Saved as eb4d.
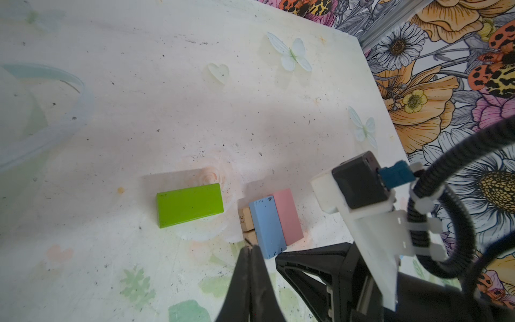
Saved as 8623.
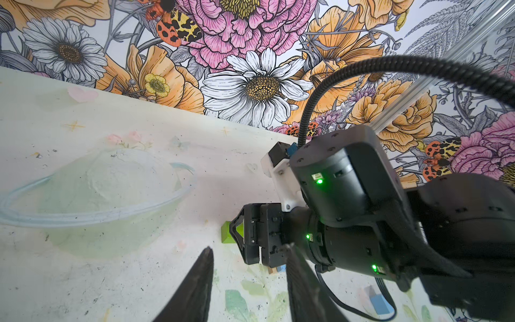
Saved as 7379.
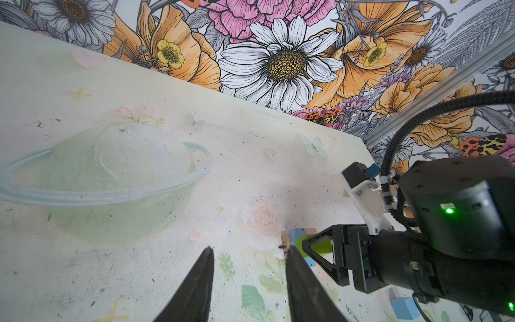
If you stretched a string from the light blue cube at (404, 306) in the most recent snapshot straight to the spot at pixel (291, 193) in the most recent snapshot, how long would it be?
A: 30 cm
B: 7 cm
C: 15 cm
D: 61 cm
A
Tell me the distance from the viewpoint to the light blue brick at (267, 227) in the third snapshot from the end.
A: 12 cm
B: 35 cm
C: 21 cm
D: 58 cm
C
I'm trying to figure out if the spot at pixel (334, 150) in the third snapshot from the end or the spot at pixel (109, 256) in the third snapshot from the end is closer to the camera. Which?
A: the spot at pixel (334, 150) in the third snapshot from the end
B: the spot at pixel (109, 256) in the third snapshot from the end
B
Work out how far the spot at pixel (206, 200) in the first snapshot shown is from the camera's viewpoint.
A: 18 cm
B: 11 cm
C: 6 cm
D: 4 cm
A
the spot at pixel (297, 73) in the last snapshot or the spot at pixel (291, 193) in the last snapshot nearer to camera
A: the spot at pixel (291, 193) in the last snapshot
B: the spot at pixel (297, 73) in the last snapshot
A
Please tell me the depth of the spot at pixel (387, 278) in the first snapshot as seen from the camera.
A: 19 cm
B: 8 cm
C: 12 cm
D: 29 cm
C
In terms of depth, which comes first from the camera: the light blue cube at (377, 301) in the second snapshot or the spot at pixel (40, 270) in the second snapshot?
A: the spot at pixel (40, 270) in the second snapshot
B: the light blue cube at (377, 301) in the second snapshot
A
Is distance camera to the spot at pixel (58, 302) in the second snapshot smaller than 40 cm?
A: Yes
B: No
A
